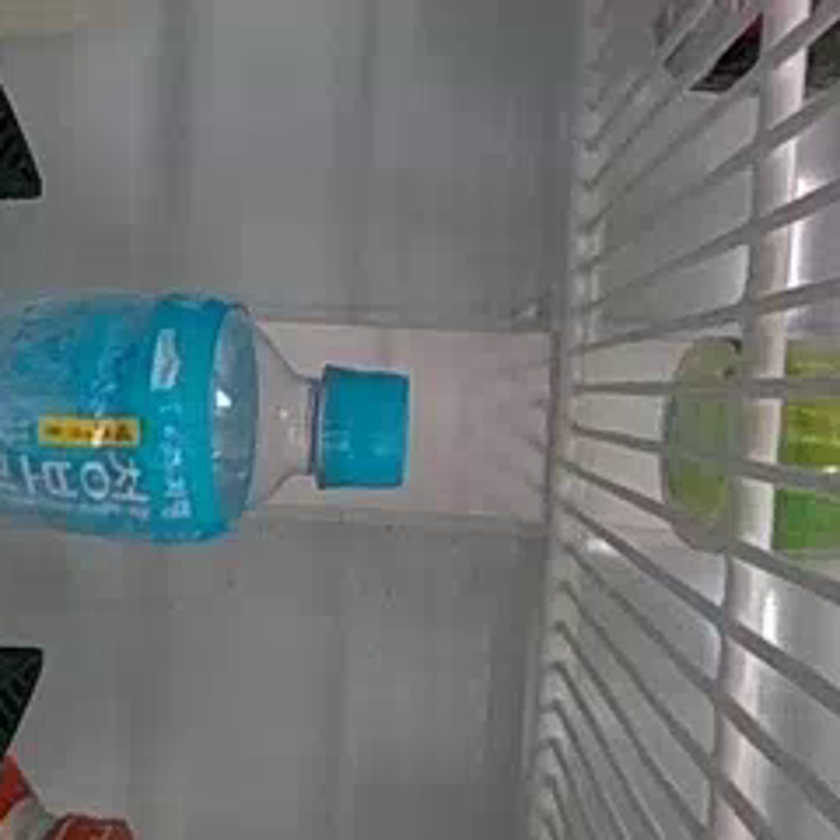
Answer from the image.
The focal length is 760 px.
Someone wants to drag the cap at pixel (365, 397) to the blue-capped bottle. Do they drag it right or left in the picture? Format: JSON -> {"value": "left"}
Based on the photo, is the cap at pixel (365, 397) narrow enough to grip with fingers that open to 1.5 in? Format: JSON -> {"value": true}
